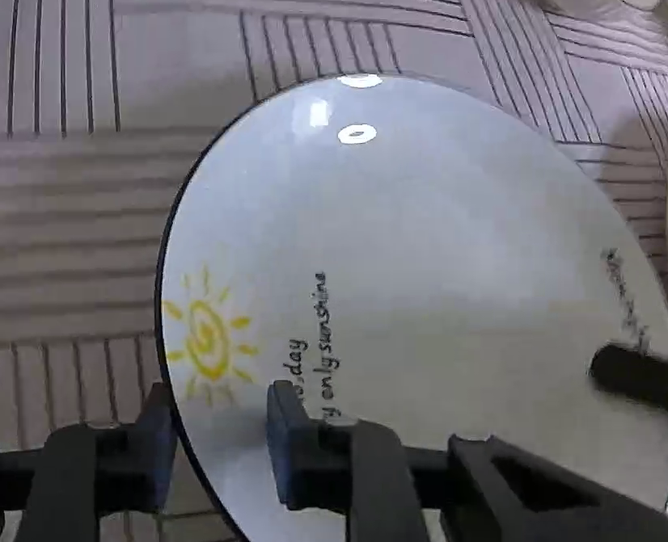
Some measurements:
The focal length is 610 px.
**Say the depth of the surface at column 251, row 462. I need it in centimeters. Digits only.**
15.0

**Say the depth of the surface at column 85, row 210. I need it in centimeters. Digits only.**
19.5

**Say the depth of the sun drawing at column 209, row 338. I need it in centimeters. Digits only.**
15.8

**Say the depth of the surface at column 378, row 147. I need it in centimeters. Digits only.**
20.8

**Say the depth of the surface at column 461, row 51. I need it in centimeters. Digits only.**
29.3

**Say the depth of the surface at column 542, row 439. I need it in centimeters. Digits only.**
20.0

